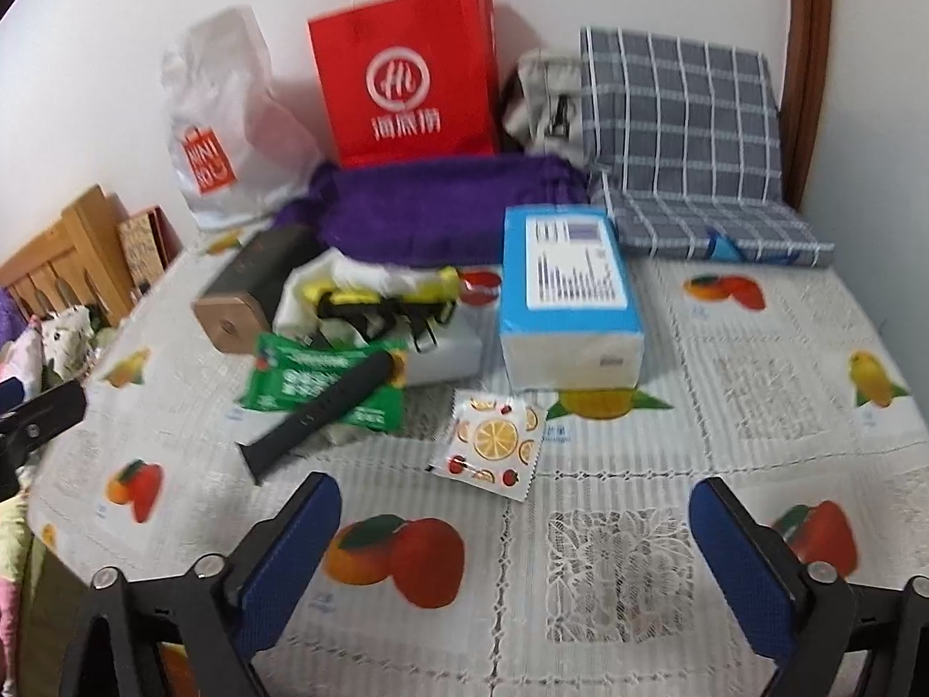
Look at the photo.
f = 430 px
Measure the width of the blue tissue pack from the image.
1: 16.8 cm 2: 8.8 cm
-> 2: 8.8 cm
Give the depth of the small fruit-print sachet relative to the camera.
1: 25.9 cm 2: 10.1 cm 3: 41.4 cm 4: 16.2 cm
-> 1: 25.9 cm
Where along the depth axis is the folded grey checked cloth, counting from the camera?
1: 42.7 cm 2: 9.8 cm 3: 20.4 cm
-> 1: 42.7 cm
